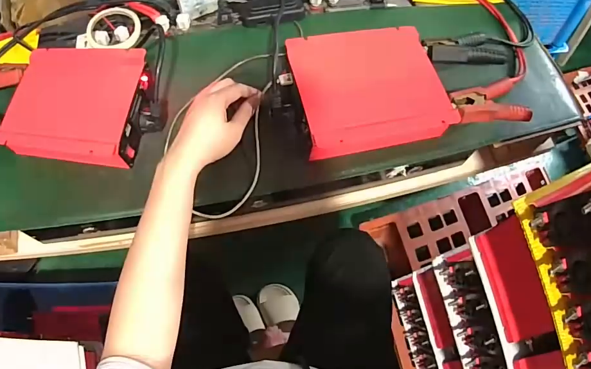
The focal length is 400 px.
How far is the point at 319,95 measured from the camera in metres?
0.481

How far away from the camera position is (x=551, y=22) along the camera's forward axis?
82.2 centimetres

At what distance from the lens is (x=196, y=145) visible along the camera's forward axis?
0.449m

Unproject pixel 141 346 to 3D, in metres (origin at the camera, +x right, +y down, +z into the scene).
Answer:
(-0.158, 0.180, 0.377)

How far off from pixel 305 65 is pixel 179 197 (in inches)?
9.13

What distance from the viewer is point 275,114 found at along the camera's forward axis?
508 mm

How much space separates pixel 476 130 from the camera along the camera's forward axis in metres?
0.570

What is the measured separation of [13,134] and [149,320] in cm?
30.7

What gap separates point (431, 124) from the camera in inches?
18.52

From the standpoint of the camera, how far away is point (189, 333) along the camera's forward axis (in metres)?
0.708

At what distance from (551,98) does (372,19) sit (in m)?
0.359

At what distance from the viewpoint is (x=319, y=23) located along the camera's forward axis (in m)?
0.615

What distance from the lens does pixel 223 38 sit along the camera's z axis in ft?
1.900

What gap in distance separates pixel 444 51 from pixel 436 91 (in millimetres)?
100

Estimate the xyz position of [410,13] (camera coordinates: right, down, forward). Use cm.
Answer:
(21.9, -30.3, 65.5)

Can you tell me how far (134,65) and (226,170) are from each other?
0.193m

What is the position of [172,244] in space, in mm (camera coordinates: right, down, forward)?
(-136, 70, 428)
